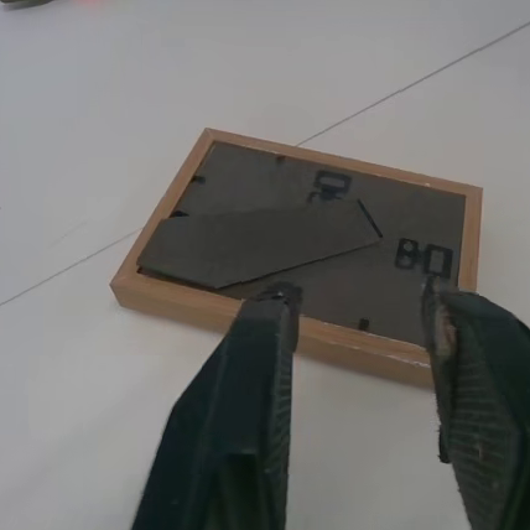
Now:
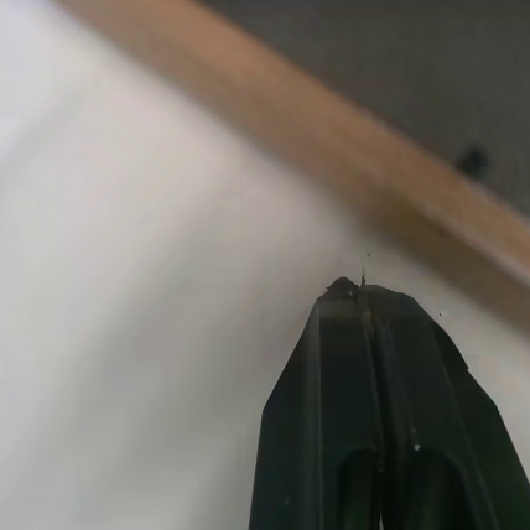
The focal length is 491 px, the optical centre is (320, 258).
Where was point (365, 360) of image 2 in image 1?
on the gripper
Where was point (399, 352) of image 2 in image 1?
on the gripper
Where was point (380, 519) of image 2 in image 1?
on the gripper
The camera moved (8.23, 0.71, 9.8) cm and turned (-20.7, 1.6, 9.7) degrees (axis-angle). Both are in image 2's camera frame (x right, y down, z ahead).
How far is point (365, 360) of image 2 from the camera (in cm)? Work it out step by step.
Same point in image 1: it moves with the camera, so can't triangulate
Estimated depth ≈ 6.9 cm
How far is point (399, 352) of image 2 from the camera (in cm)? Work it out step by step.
Same point in image 1: it moves with the camera, so can't triangulate
Estimated depth ≈ 6.8 cm
